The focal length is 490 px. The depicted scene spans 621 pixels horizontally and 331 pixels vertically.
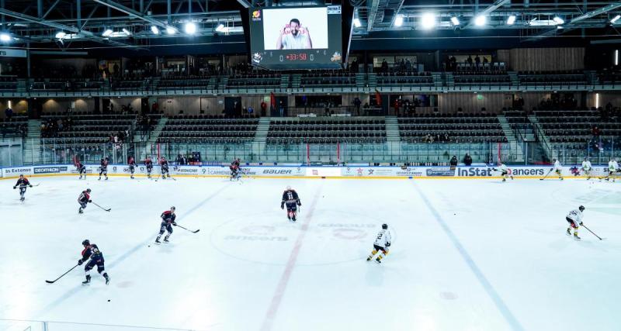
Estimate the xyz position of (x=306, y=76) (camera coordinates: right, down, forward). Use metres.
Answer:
(-0.34, -7.06, 39.03)

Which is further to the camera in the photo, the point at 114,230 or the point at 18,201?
the point at 18,201

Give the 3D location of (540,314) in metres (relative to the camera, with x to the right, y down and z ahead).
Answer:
(3.94, 2.55, 8.45)

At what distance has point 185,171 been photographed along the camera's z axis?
94.5 feet

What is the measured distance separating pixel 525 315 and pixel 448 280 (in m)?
1.99

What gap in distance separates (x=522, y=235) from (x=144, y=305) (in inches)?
408

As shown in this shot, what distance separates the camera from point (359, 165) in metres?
27.9

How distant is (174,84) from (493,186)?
26191 millimetres

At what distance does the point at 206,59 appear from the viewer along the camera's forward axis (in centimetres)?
4384

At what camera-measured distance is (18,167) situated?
28.8 meters

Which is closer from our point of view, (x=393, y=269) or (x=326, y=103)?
(x=393, y=269)

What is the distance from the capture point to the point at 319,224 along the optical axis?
51.5 ft

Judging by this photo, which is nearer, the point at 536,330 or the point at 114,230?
the point at 536,330

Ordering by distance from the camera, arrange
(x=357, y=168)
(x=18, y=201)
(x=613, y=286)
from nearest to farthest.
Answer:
(x=613, y=286) → (x=18, y=201) → (x=357, y=168)

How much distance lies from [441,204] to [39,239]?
44.9 feet

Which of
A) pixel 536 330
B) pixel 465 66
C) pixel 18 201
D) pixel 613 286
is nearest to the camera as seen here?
pixel 536 330

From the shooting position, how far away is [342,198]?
2069 cm

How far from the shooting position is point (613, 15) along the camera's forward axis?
28172mm

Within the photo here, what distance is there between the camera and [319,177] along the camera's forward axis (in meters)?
27.5

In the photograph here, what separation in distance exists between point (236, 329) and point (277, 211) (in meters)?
9.97

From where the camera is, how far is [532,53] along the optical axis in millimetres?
39219

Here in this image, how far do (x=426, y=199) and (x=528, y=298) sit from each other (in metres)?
11.0

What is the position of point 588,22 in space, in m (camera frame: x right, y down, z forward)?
(15.45, -8.00, 27.47)
